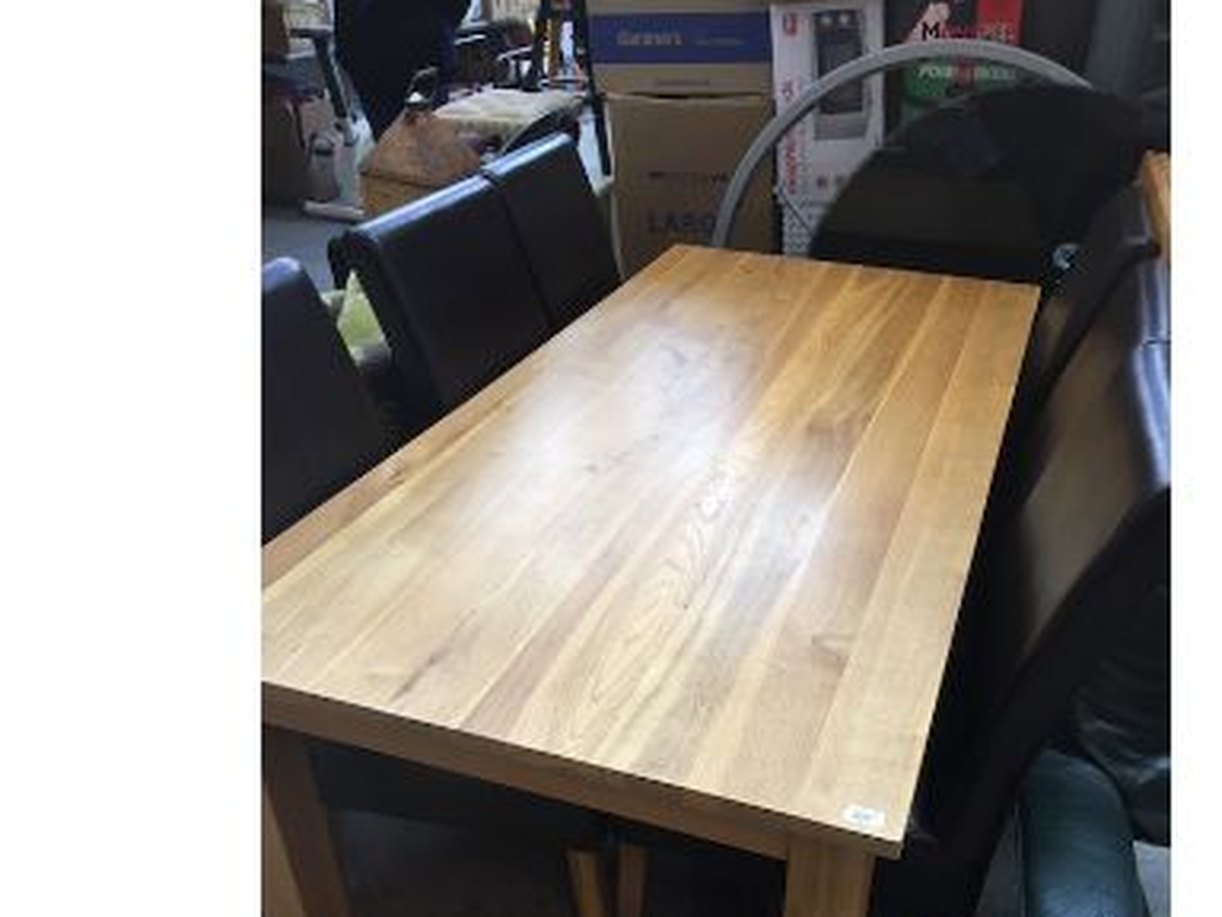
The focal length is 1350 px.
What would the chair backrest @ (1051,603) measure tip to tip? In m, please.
Around 0.70 m, longest side.
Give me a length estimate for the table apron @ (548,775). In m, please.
Around 0.72 m, longest side.
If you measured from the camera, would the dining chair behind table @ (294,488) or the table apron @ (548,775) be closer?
The table apron sits closer.
